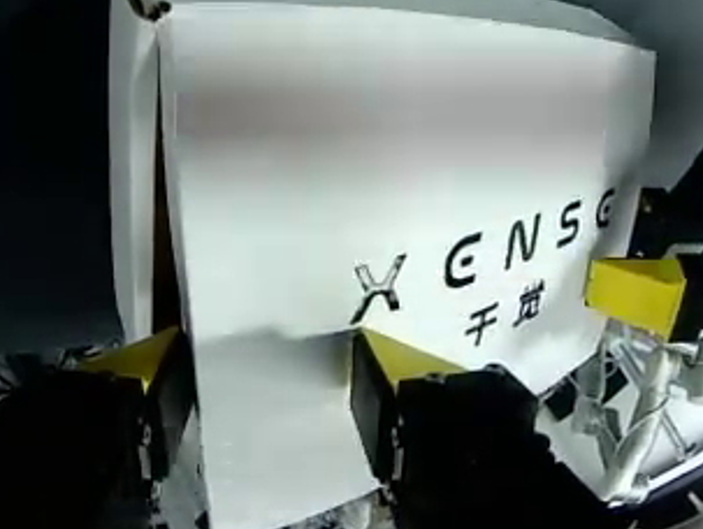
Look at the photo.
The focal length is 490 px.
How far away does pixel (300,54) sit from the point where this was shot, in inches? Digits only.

3.1

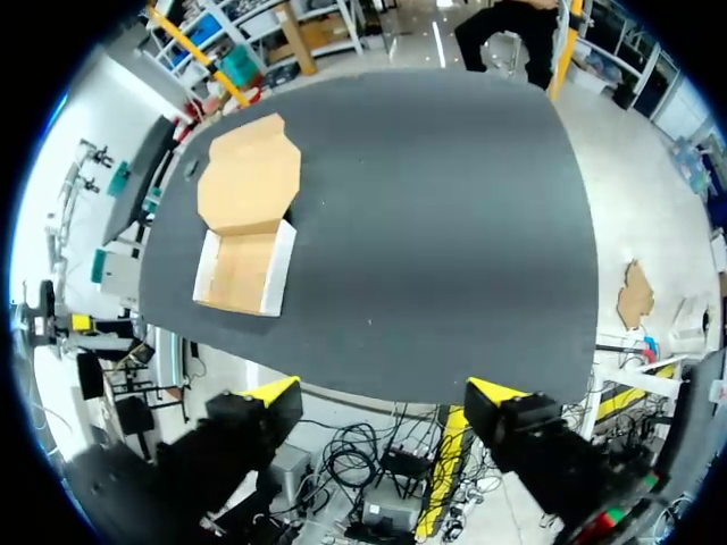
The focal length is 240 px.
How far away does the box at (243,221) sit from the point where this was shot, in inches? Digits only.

13.5

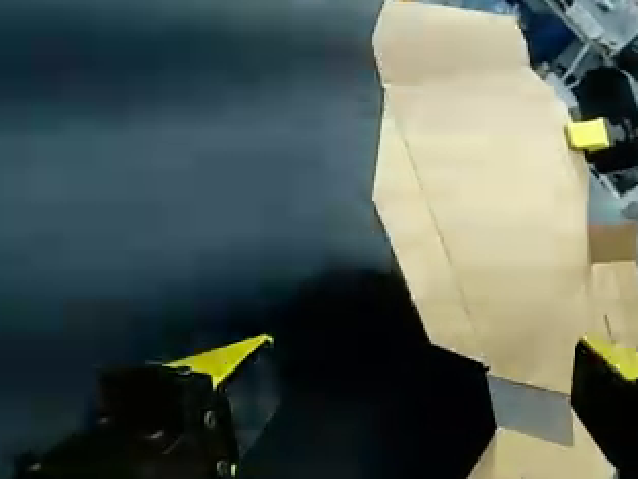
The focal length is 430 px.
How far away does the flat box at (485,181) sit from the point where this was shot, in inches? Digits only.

9.5

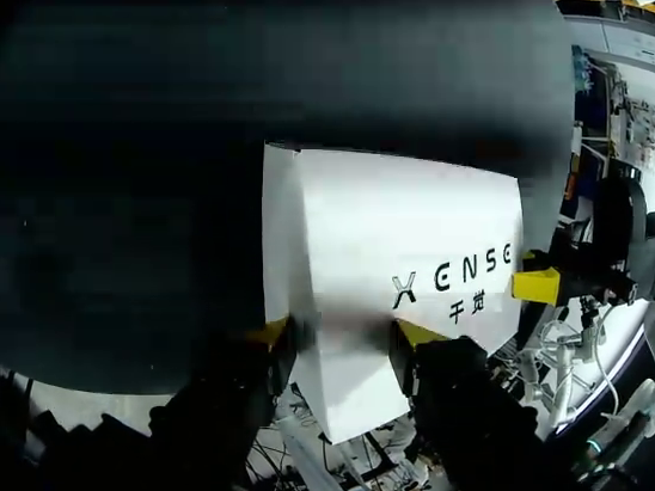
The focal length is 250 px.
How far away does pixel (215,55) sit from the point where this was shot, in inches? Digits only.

3.5

